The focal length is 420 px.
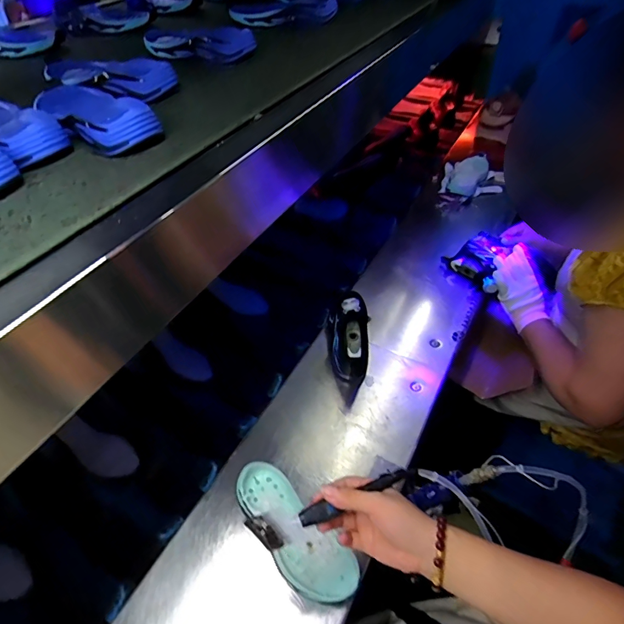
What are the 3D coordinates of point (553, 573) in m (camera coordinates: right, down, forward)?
(0.207, 0.224, 0.359)

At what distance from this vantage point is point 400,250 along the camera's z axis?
40.88 inches

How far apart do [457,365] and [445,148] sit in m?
0.936

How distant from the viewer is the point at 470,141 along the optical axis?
4.437 ft

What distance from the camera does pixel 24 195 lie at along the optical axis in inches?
15.23

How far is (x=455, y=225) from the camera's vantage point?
1103mm

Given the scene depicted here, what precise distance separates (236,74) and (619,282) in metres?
0.608

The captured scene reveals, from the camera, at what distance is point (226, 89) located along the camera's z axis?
0.579m

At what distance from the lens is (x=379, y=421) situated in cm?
67.5

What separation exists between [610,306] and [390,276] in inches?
17.81

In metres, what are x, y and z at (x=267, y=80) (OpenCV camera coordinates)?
(-0.063, -0.327, 0.593)

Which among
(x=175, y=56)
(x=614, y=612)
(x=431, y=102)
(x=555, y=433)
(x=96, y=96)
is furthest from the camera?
(x=431, y=102)

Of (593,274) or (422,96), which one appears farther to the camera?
(422,96)

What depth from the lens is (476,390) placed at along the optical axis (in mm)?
849

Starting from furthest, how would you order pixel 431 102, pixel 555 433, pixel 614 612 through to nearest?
1. pixel 431 102
2. pixel 555 433
3. pixel 614 612

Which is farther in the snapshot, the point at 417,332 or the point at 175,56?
the point at 417,332

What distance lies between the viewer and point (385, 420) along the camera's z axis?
67.5cm

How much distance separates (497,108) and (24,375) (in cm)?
127.9

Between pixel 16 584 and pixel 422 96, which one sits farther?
pixel 422 96

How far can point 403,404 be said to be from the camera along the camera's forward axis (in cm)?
70.0

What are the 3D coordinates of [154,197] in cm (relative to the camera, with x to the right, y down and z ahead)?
(-13.8, -10.0, 36.9)

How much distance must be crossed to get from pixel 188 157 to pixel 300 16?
52.0 cm

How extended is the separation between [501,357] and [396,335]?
41.7cm
